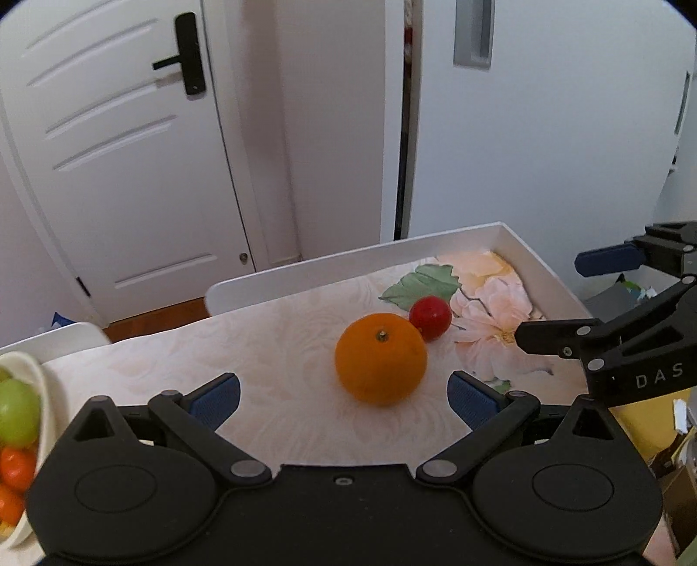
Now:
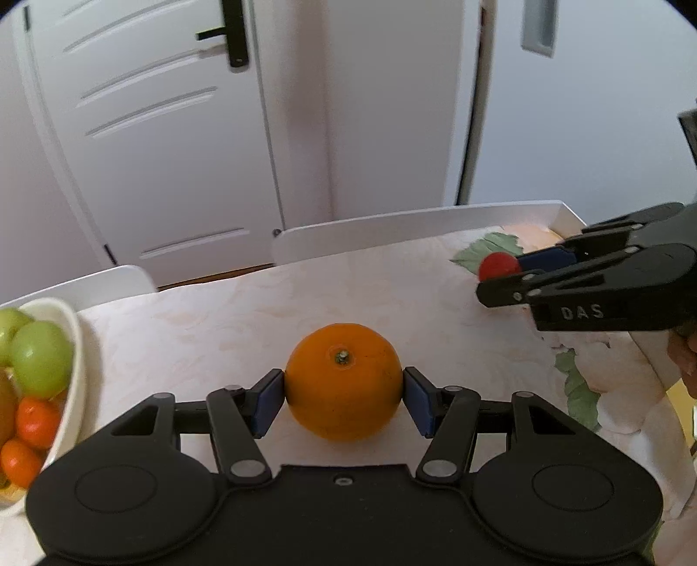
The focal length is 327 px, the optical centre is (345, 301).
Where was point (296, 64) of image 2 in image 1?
[252, 88]
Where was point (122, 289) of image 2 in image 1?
[80, 342]
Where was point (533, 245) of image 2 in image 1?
[470, 272]
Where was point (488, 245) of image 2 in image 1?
[420, 278]
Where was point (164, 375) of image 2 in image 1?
hidden
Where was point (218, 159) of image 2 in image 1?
[181, 187]
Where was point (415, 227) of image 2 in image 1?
[342, 268]
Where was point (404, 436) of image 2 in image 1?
hidden
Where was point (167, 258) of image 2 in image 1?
[139, 288]
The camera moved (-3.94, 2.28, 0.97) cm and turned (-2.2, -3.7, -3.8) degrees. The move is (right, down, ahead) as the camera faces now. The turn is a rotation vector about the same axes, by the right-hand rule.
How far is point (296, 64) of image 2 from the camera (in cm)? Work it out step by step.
Match in image 1: (252, 88)
Lens distortion: too large to triangulate
Estimated depth ≈ 79.8 cm
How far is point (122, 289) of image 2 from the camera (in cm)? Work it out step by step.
Match in image 1: (80, 342)
Lens distortion: too large to triangulate
Estimated depth ≈ 22.8 cm
